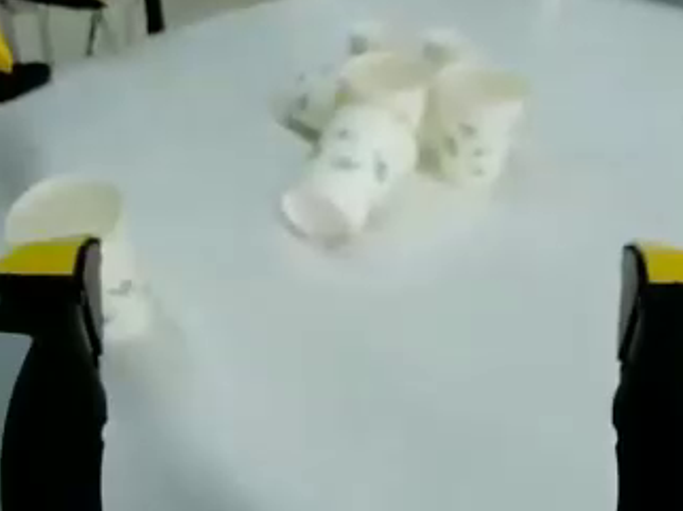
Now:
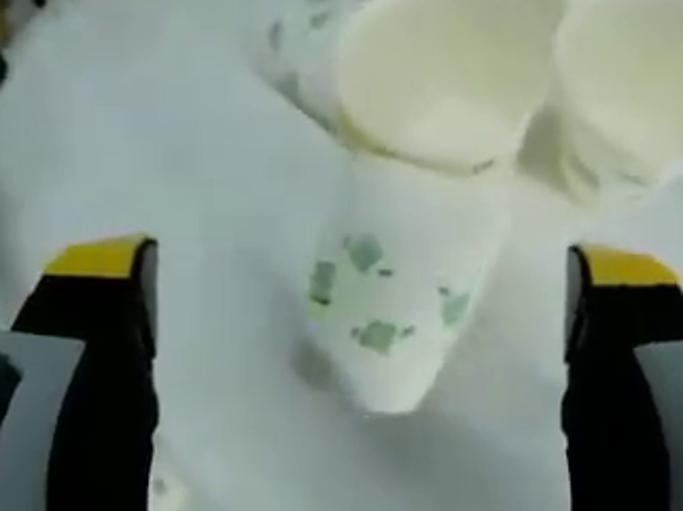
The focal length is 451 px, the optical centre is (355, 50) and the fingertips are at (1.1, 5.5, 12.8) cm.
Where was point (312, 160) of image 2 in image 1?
[297, 155]
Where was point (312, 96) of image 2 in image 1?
[314, 106]
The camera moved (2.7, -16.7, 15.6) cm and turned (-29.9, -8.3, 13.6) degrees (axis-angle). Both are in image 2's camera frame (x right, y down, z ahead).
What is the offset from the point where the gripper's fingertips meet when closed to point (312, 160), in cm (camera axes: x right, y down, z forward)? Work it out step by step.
In image 1: (297, 155)
Lens distortion: small
With the camera's turn undone = (297, 155) rotated by (29.9, 8.3, -13.6) degrees = (361, -81)
Disparity in y = -81 − 160 = -241 px
Pixels from centre = -81 − 50 = -131 px
Depth = (focal length × move down − pixels from centre × move ahead) / disparity = (451 × (-16.7) − (-131) × 15.6) / (-241) = (-7531.7 − (-2043.6)) / (-241) = -5488.1 / (-241) = 22.8 cm
Right of the camera = (x − centre x) × depth / focal length = (312 − 355) × 22.8 / 451 = -2.2 cm
Down from the camera = (y − centre y) × depth / focal length = (160 − 50) × 22.8 / 451 = 5.6 cm
Offset = (right, down, depth) − fingertips = (-2.2, 5.6, 22.8) − (1.1, 5.5, 12.8) = (-3.3, 0.1, 10.0) cm
If I closed now, would that point be between the fingertips? no
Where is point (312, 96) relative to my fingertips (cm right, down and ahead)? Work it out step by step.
In image 1: (314, 106)
Lens distortion: small
With the camera's turn undone = (314, 106) rotated by (29.9, 8.3, -13.6) degrees = (365, -137)
Disparity in y = -137 − 96 = -233 px
Pixels from centre = -137 − 50 = -187 px
Depth = (focal length × move down − pixels from centre × move ahead) / disparity = (451 × (-16.7) − (-187) × 15.6) / (-233) = (-7531.7 − (-2917.2)) / (-233) = -4614.5 / (-233) = 19.8 cm
Right of the camera = (x − centre x) × depth / focal length = (312 − 355) × 19.8 / 451 = -1.9 cm
Down from the camera = (y − centre y) × depth / focal length = (96 − 50) × 19.8 / 451 = 2.0 cm
Offset = (right, down, depth) − fingertips = (-1.9, 2.0, 19.8) − (1.1, 5.5, 12.8) = (-3.0, -3.5, 7.0) cm
If I closed now, would that point be between the fingertips? no
